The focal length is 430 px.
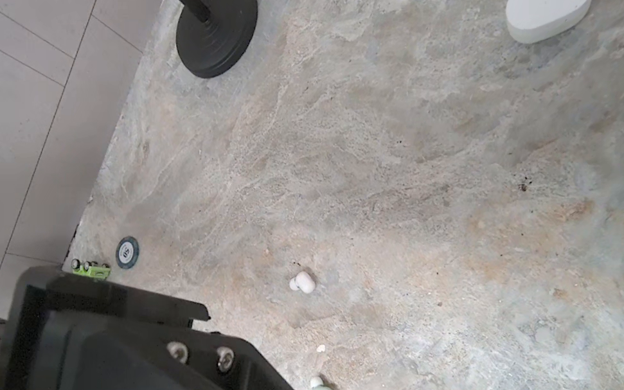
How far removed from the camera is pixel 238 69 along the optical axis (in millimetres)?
546

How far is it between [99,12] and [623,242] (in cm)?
67.9

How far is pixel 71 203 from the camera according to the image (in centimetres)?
68.3

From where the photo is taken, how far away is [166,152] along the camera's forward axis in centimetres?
57.1

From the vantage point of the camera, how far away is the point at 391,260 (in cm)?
39.3

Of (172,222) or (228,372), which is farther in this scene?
(172,222)

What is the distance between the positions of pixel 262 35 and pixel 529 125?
313mm

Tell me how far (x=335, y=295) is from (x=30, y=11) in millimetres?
519

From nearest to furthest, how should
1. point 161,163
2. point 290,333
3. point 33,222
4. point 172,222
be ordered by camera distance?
point 290,333
point 172,222
point 161,163
point 33,222

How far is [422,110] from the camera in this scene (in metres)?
0.420

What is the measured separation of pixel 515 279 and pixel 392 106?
0.188 m

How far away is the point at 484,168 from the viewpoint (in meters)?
0.378

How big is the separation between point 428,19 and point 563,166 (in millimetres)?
181

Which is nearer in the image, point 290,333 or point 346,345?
point 346,345

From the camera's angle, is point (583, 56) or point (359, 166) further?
point (359, 166)

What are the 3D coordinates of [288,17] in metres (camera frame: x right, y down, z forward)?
(-0.027, -0.178, 0.528)

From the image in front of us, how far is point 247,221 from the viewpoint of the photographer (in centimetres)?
48.2

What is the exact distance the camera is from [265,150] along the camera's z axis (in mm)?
495

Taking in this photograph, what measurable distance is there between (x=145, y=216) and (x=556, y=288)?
0.470m

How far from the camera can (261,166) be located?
1.617 ft

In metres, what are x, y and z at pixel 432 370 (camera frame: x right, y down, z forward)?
(0.102, 0.140, 0.349)

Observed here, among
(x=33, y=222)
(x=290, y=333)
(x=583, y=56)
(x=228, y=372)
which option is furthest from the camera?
(x=33, y=222)

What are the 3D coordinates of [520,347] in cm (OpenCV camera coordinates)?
(16.3, 11.2, 32.5)
